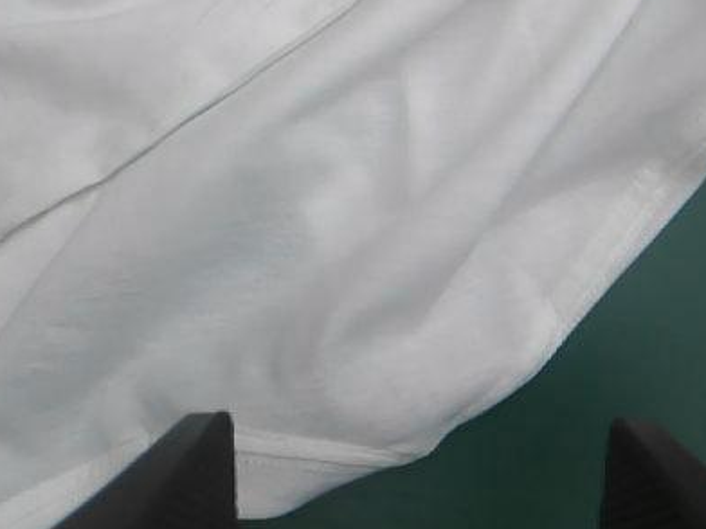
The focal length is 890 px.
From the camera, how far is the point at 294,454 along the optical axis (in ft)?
0.858

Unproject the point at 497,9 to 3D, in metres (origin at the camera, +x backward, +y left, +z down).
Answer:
(-0.263, -0.043, -0.076)

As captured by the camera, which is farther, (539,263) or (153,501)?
(539,263)

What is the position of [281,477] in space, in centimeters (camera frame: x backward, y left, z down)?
(-26.4, 2.1, 6.3)

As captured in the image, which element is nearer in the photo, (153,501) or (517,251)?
(153,501)

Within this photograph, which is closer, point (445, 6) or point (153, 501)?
point (153, 501)

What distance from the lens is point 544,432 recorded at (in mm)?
253

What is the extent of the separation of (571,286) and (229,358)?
0.335ft

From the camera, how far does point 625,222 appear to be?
0.251 m

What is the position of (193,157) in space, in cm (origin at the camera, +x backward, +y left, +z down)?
(-27.2, 4.8, -3.2)

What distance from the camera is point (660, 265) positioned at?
0.251 meters

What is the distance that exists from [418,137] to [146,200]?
84mm

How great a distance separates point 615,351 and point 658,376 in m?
0.014

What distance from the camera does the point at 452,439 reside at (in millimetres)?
258

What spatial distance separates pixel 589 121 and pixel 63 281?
16.1cm

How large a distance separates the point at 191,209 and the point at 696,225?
5.82 inches

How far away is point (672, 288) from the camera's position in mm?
250

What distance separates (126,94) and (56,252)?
53mm

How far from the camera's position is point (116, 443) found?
27.5 centimetres

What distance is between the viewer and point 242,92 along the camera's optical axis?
272 millimetres

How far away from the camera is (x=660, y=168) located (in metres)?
0.251
